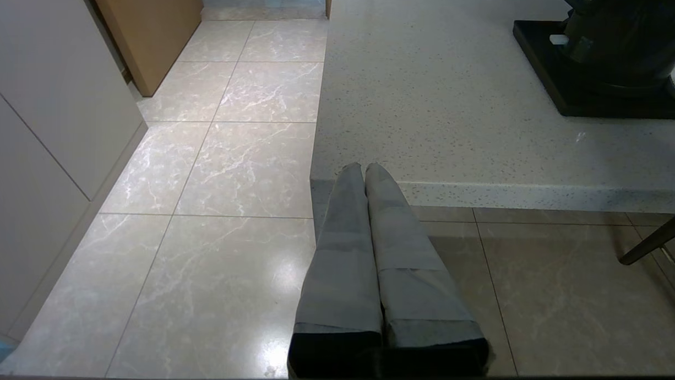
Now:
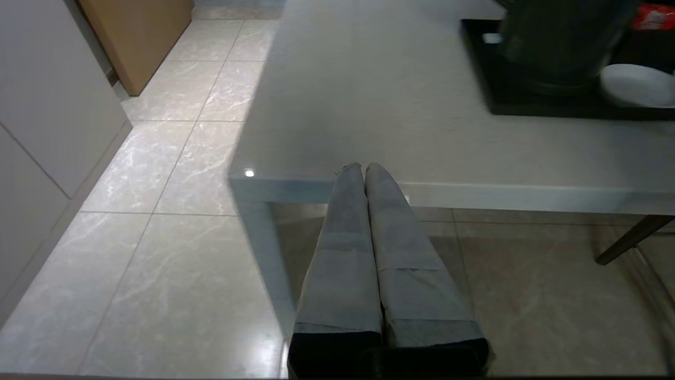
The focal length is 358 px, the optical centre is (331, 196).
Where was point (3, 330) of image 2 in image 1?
[29, 333]
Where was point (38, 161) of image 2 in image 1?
[60, 163]
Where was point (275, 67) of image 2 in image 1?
[334, 68]
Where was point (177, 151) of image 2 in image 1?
[194, 152]
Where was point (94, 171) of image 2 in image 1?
[113, 172]
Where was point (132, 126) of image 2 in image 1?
[148, 127]
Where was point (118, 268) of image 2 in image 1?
[141, 270]
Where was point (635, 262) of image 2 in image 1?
[659, 263]
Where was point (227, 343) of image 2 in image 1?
[255, 345]
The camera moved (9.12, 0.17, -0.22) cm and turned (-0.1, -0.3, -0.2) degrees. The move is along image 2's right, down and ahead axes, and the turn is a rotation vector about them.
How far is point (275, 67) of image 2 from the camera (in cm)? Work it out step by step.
Match in image 1: (334, 68)
Lens distortion: small
Corrected for the turn = (334, 68) rotated by (0.1, 0.3, 0.2) degrees = (336, 67)
Parallax in x = 336 - 275 = 61 px
Pixels from centre = 336 - 331 = 5 px
Depth = (focal length · move right - pixels from centre · move ahead) / parallax = (358 · 9.12 - 5 · (-0.22)) / 61 = (3264.96 - (-1.1)) / 61 = 3266.06 / 61 = 53.5 cm
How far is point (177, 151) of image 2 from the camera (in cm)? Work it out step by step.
Match in image 1: (194, 152)
Lens distortion: small
Corrected for the turn = (194, 152) rotated by (0.1, 0.3, 0.2) degrees = (196, 151)
Parallax in x = 196 - 177 = 19 px
Pixels from centre = 196 - 331 = -135 px
Depth = (focal length · move right - pixels from centre · move ahead) / parallax = (358 · 9.12 - (-135) · (-0.22)) / 19 = (3264.96 - 29.7) / 19 = 3235.26 / 19 = 170.3 cm
